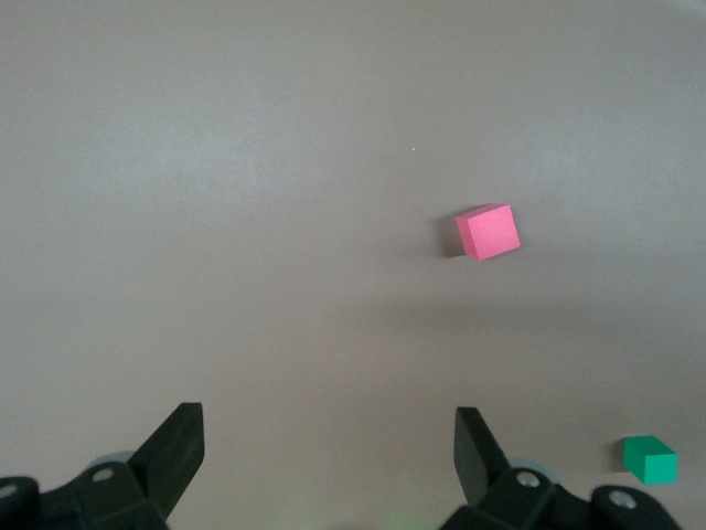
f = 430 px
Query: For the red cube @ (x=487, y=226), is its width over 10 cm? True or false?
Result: False
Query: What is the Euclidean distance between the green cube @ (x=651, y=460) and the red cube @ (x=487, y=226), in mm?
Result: 449 mm
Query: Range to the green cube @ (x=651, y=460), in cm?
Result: 64 cm
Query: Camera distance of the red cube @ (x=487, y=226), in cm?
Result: 57 cm
